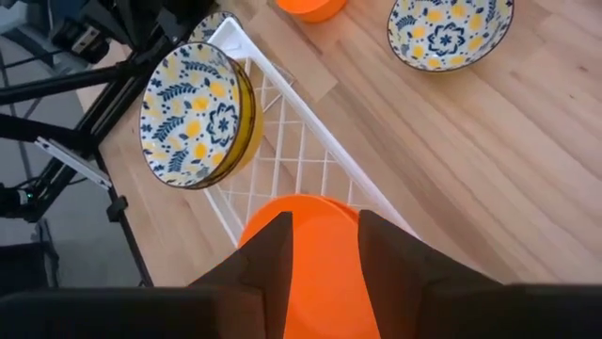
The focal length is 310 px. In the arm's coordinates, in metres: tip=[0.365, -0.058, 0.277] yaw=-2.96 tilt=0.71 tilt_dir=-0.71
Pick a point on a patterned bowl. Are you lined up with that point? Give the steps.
Patterned bowl: at (446, 32)
Where the gripper would land if lowered vertically: (423, 224)
Gap right in the image ≈ 0.042 m
Gap up in the image ≈ 0.228 m
Image right, in the arm's axes = (cos(yaw), sin(yaw)) = (cos(-2.96), sin(-2.96)) = (-0.984, -0.181)
Image up, in the arm's axes = (-sin(yaw), cos(yaw)) = (0.181, -0.984)
Move = gap right * image right + gap up * image up = 0.042 * (-0.984, -0.181) + 0.228 * (0.181, -0.984) = (0.000, -0.232) m
Goal = tip + move = (0.365, -0.058) + (0.000, -0.232) = (0.365, -0.290) m
Distance to move = sqrt(0.000^2 + (-0.232)^2) = 0.232 m
Lined up (within 0.02 m)? 0.232 >= 0.02, so no
